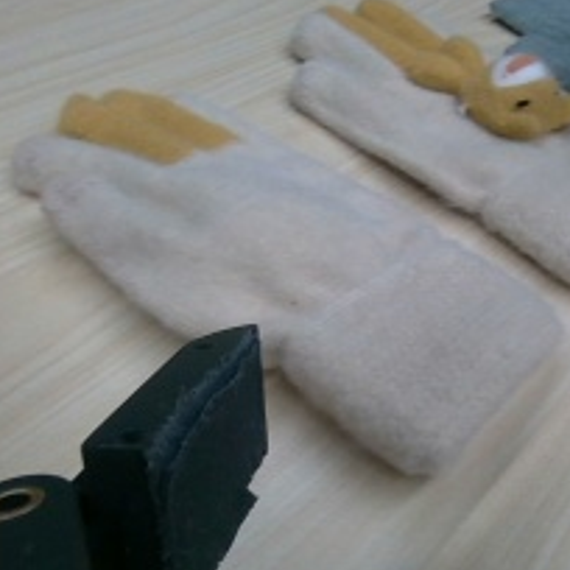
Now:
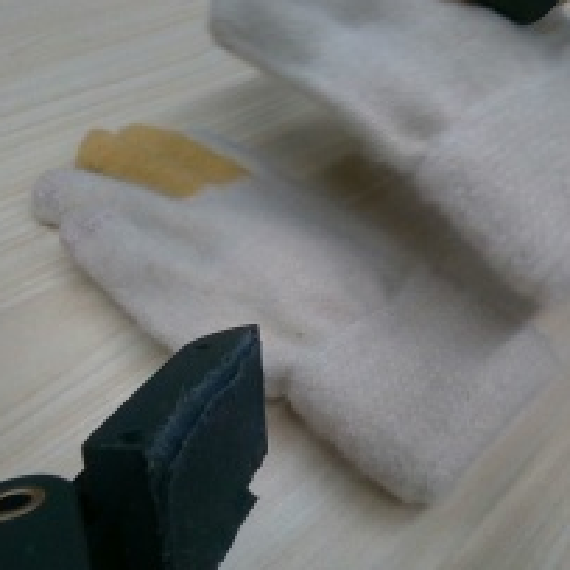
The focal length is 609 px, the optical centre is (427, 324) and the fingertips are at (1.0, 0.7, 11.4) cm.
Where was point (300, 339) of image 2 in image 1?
[295, 307]
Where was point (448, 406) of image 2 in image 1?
[450, 375]
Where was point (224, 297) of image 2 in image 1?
[215, 265]
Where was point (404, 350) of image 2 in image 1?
[404, 318]
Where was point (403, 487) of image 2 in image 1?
[405, 459]
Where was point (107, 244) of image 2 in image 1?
[91, 212]
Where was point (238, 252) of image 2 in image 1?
[229, 218]
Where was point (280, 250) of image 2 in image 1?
[273, 215]
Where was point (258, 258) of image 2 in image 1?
[250, 224]
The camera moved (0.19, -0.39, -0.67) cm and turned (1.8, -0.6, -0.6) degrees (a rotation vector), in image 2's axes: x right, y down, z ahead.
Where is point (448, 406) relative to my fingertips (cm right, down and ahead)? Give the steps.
Same point in image 1: (450, 375)
Lens distortion: small
With the camera's turn undone = (450, 375) rotated by (-1.8, 0.6, 0.6) degrees = (456, 395)
Parallax in y = 395 - 406 = -11 px
Pixels from centre = 395 - 324 = 71 px
Depth = (focal length * move down - pixels from centre * move ahead) / parallax = (609 * (-0.39) - 71 * (-0.67)) / (-11) = (-237.51 - (-47.57)) / (-11) = -189.94 / (-11) = 17.3 cm
Right of the camera = (x - centre x) * depth / focal length = (448 - 427) * 17.3 / 609 = 0.6 cm
Down from the camera = (y - centre y) * depth / focal length = (406 - 324) * 17.3 / 609 = 2.3 cm
Offset = (right, down, depth) - fingertips = (0.6, 2.3, 17.3) - (1.0, 0.7, 11.4) = (-0.4, 1.6, 5.9) cm
If I closed now, would that point be between the fingertips? no
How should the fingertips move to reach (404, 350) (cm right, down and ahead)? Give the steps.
Same point in image 1: (404, 318)
Lens distortion: small
With the camera's turn undone = (404, 318) rotated by (-1.8, 0.6, 0.6) degrees = (410, 337)
Parallax in y = 337 - 350 = -13 px
Pixels from centre = 337 - 324 = 13 px
Depth = (focal length * move down - pixels from centre * move ahead) / parallax = (609 * (-0.39) - 13 * (-0.67)) / (-13) = (-237.51 - (-8.71)) / (-13) = -228.8 / (-13) = 17.6 cm
Right of the camera = (x - centre x) * depth / focal length = (404 - 427) * 17.6 / 609 = -0.7 cm
Down from the camera = (y - centre y) * depth / focal length = (350 - 324) * 17.6 / 609 = 0.8 cm
Offset = (right, down, depth) - fingertips = (-0.7, 0.8, 17.6) - (1.0, 0.7, 11.4) = (-1.7, 0.1, 6.2) cm
If I closed now, would that point be between the fingertips? no
